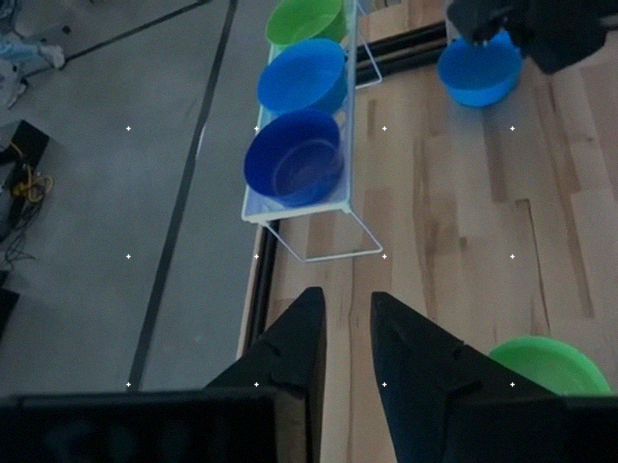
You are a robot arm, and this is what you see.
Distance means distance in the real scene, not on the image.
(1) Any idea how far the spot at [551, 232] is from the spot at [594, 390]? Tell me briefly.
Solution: I get 18.5 cm.
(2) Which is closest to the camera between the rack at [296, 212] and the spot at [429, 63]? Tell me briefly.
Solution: The rack at [296, 212] sits closer.
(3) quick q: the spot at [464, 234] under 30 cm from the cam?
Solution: no
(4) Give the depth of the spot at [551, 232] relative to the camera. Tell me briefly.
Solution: Close to 49.0 cm.
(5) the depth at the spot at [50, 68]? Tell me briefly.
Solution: Roughly 370.6 cm.
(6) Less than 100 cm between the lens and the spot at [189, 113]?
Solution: no
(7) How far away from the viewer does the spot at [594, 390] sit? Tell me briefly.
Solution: About 37.9 cm from the camera.
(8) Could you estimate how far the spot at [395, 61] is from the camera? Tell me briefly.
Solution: Estimated at 71.0 cm.
